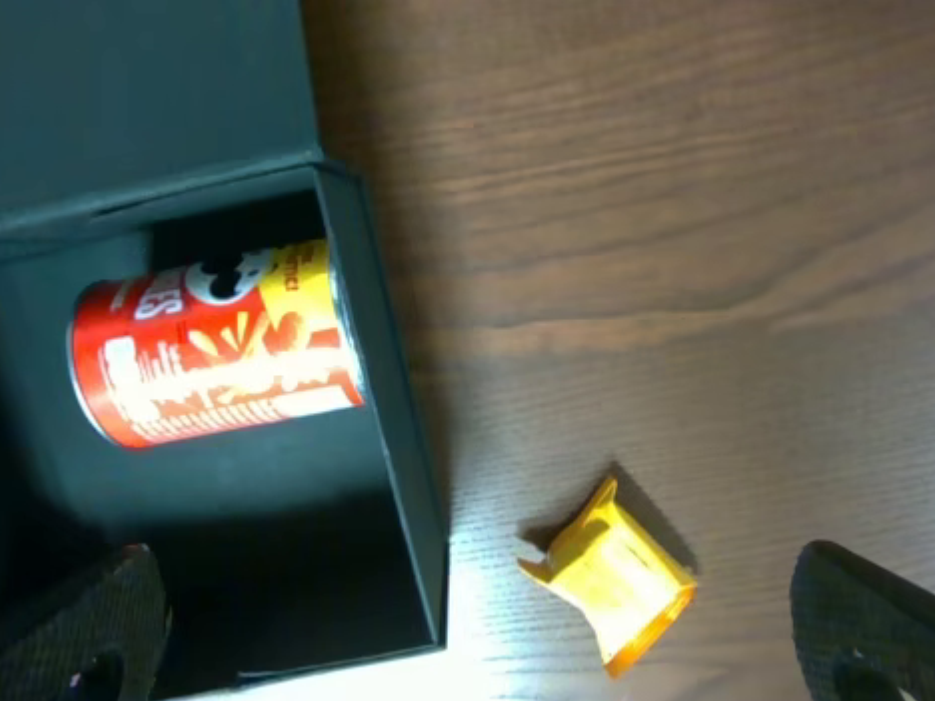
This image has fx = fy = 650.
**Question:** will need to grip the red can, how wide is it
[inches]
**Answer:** About 2.4 inches.

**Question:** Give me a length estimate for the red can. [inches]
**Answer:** About 3.8 inches.

